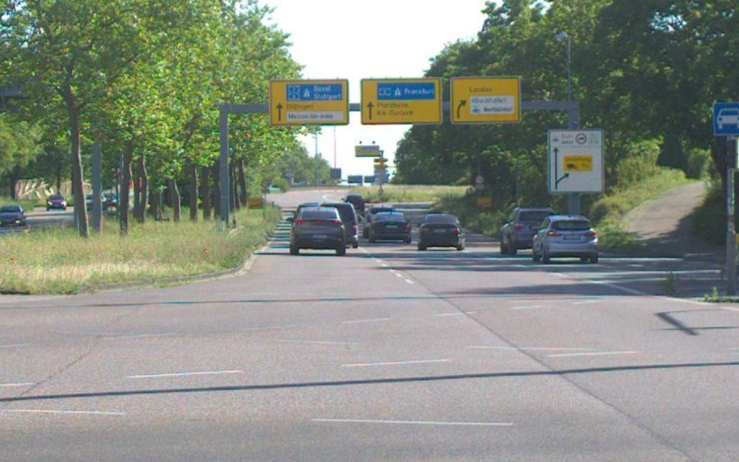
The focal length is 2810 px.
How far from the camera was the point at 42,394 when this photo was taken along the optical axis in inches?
909

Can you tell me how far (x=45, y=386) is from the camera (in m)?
24.3

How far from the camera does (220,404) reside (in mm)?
22018

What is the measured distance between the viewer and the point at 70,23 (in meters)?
78.4

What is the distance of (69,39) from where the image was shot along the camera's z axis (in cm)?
7964

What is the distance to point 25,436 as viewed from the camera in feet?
61.5

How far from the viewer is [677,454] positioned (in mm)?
17889

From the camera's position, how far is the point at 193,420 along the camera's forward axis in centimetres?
2027

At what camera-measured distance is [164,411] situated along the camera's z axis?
2109cm
